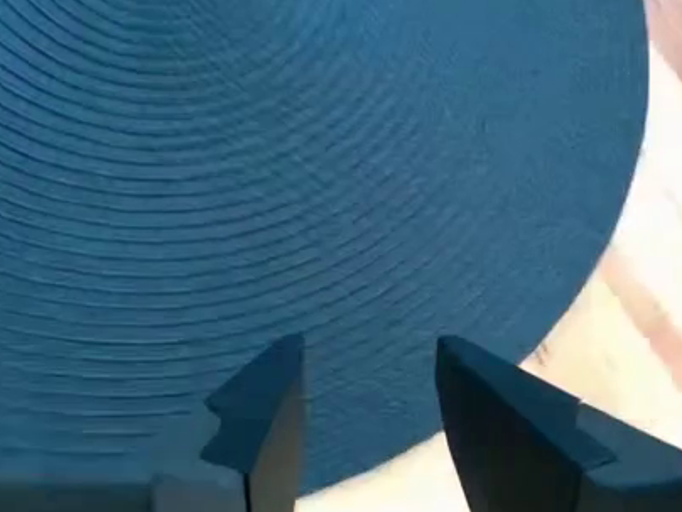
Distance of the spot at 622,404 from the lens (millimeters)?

182 mm.

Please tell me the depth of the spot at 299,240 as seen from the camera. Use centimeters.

17 cm.

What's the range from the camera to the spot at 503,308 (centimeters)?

18 cm.

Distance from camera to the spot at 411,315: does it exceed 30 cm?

No.

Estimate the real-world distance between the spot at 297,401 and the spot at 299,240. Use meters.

0.09 m.

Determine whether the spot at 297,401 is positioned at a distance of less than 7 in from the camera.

Yes.

